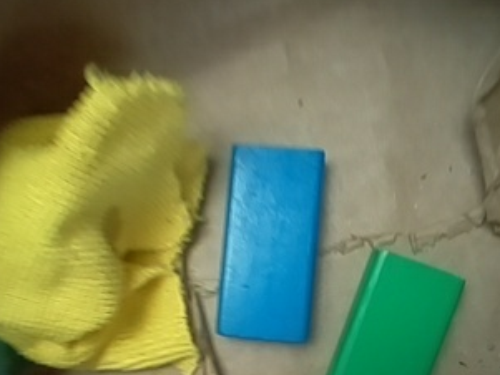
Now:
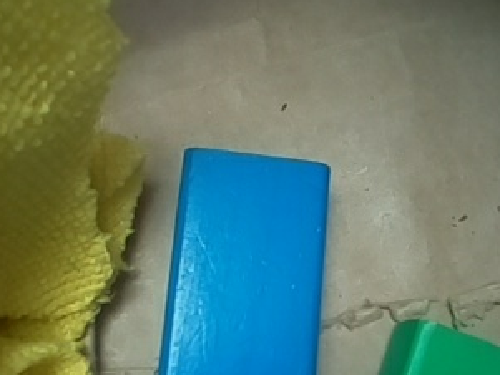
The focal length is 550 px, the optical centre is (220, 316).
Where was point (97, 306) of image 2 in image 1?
[183, 243]
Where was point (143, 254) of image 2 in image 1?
[210, 208]
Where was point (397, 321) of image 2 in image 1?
[374, 248]
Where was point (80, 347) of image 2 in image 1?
[174, 268]
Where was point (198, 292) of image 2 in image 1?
[242, 235]
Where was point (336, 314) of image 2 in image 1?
[333, 244]
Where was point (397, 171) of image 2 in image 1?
[377, 146]
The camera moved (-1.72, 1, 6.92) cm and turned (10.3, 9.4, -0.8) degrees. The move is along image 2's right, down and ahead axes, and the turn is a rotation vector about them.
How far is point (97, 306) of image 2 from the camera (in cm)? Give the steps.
Match in image 1: (183, 243)
Lens distortion: small
With the camera's turn undone = (183, 243) rotated by (-10.3, -9.4, 0.8) degrees = (91, 341)
Disparity in y = 341 − 306 = 35 px
Pixels from centre = 341 − 316 = 25 px
Depth = (focal length × move down − pixels from centre × move ahead) ÷ disparity = (550 × 1 − 25 × 6.92) ÷ 35 = (550 − 173) ÷ 35 = 377 ÷ 35 = 10.8 cm
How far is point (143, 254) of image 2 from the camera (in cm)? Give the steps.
Match in image 1: (210, 208)
Lens distortion: small
With the camera's turn undone = (210, 208) rotated by (-10.3, -9.4, 0.8) degrees = (120, 307)
Disparity in y = 307 − 254 = 53 px
Pixels from centre = 307 − 316 = -9 px
Depth = (focal length × move down − pixels from centre × move ahead) ÷ disparity = (550 × 1 − (-9) × 6.92) ÷ 53 = (550 − (-62.28)) ÷ 53 = 612.28 ÷ 53 = 11.6 cm
